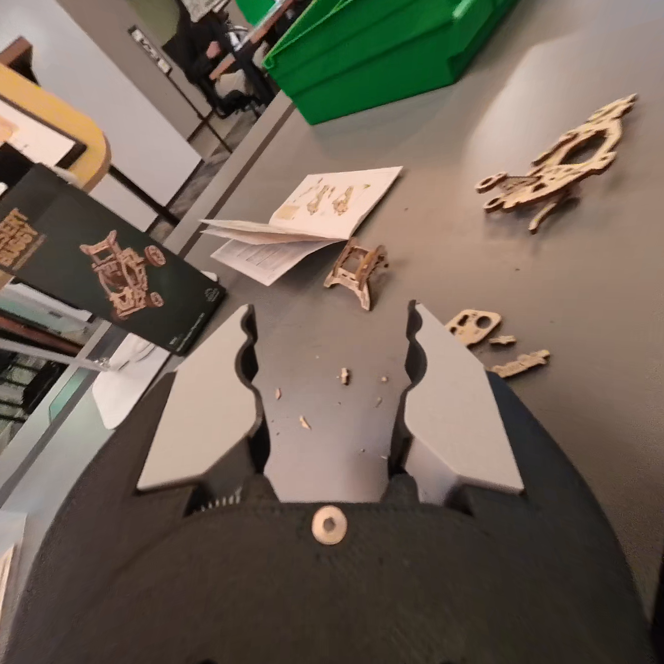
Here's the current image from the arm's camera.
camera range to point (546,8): 0.268 metres
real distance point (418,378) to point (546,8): 0.410 metres
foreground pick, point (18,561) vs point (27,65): point (18,561)
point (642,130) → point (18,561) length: 0.638 metres
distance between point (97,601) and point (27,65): 1.997 metres
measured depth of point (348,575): 0.043 metres
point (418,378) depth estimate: 0.094 metres
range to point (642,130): 0.159 metres
